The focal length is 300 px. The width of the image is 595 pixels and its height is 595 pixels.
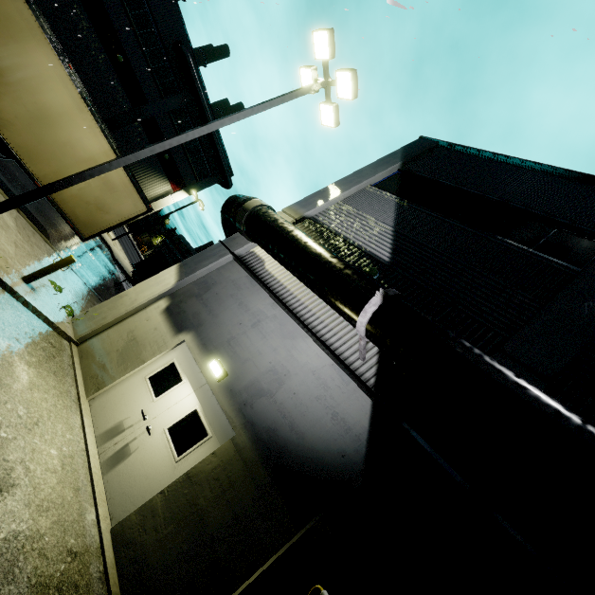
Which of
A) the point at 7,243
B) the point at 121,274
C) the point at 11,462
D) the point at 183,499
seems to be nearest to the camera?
the point at 11,462

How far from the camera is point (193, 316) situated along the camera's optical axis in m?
8.32

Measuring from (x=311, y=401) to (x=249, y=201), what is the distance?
19.0 feet

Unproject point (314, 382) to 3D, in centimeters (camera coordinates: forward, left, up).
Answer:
(641, -35, -179)

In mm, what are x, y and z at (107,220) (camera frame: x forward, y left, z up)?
(11553, 7262, 2958)

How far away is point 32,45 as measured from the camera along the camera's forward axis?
825 cm

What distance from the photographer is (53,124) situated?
9.30m

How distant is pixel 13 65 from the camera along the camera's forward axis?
8240 millimetres

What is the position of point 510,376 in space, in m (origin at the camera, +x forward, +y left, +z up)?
(4.27, -2.99, -1.11)

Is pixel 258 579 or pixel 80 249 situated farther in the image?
pixel 80 249

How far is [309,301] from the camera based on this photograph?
26.2ft

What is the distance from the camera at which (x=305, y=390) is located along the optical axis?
6.31 metres

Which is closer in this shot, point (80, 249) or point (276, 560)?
point (276, 560)

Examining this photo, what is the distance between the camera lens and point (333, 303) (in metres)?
6.25

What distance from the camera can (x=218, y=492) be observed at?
5300 mm

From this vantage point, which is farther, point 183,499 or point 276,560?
point 183,499

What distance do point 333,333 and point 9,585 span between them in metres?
6.01

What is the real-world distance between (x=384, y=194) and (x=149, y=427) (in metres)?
10.1

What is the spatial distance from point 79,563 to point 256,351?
436 cm

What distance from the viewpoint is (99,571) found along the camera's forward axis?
4.55 m

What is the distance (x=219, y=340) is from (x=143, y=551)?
408 centimetres

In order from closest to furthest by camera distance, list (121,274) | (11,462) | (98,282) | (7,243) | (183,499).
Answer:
(11,462) < (183,499) < (7,243) < (98,282) < (121,274)

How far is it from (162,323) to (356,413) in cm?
567
